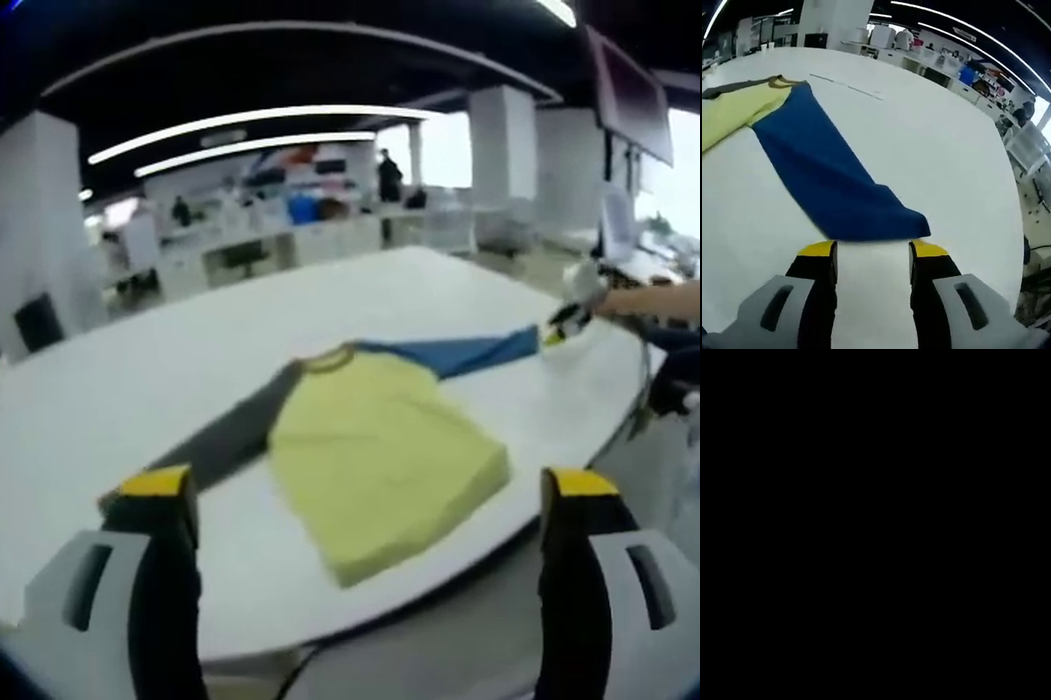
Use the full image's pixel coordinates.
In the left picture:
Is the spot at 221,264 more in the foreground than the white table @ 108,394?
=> No.
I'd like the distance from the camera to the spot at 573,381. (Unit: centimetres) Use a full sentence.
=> Along the camera's viewing axis, the spot at 573,381 is 47.7 centimetres out.
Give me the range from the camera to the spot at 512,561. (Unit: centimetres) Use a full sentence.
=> Relative to the camera, the spot at 512,561 sits at a depth of 25.8 centimetres.
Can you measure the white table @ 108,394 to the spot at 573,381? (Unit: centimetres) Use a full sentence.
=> The segment joining the white table @ 108,394 and the spot at 573,381 has a length of 101.2 centimetres.
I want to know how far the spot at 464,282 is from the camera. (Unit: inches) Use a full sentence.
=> The camera is separated from the spot at 464,282 by 37.7 inches.
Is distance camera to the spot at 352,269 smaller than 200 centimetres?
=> Yes.
